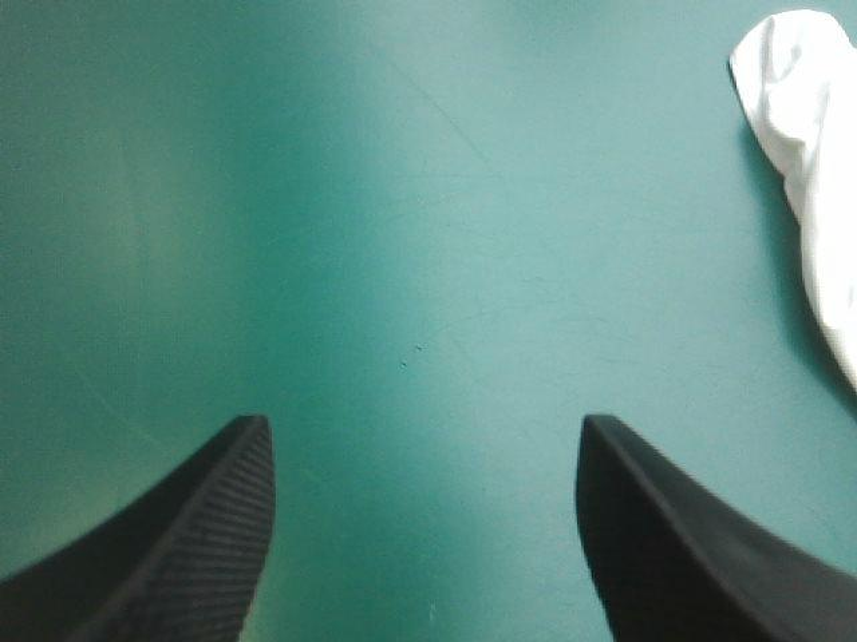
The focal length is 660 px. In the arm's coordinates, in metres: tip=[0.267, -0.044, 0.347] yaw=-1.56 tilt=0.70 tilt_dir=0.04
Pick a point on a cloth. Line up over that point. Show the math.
Cloth: at (793, 66)
Going straight down, the gripper lands at: (440, 501)
Error right in the picture ≈ 0.242 m
Error up in the picture ≈ 0.269 m
Picture right, in the arm's axes = (cos(yaw), sin(yaw)) = (cos(-1.56), sin(-1.56)) = (0.011, -1.000)
Picture up, in the arm's axes = (-sin(yaw), cos(yaw)) = (1.000, 0.011)
Move = error right × picture right + error up × picture up = 0.242 × (0.011, -1.000) + 0.269 × (1.000, 0.011) = (0.272, -0.239) m
New position = tip + move = (0.267, -0.044) + (0.272, -0.239) = (0.539, -0.283) m
Length of the move = √(0.272² + (-0.239)²) = 0.362 m
Lined up before the move (within 0.02 m)? 0.362 ≥ 0.02, so no
